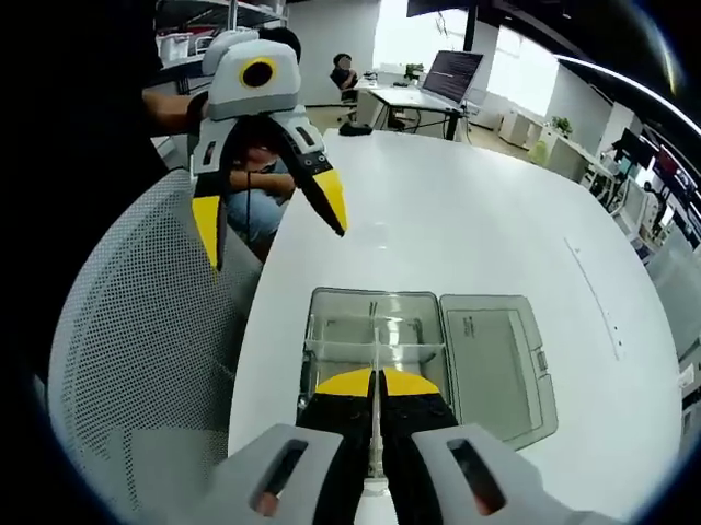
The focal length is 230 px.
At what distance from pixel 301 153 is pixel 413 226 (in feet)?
0.741

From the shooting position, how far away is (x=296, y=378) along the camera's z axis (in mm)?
195

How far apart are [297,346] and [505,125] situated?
487.9 centimetres

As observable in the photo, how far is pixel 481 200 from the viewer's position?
0.422m

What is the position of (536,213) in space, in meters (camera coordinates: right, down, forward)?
(0.392, -0.125, 0.429)

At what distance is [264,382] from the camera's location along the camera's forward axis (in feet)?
0.615

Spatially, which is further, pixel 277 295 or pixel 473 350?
pixel 277 295

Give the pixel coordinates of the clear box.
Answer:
[329, 328]

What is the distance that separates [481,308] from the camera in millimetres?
219

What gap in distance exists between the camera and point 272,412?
0.556 ft

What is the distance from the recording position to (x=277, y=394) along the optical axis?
0.182 meters

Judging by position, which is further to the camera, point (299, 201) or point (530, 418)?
point (299, 201)

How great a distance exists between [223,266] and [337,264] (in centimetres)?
14.0

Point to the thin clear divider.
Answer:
(375,421)

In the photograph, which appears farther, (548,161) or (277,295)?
(548,161)

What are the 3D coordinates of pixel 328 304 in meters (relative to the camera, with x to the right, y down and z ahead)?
(-0.038, 0.036, 0.216)

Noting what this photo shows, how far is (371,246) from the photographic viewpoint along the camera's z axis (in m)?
0.312

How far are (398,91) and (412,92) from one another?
6.7 cm

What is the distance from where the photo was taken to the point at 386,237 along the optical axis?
325 mm
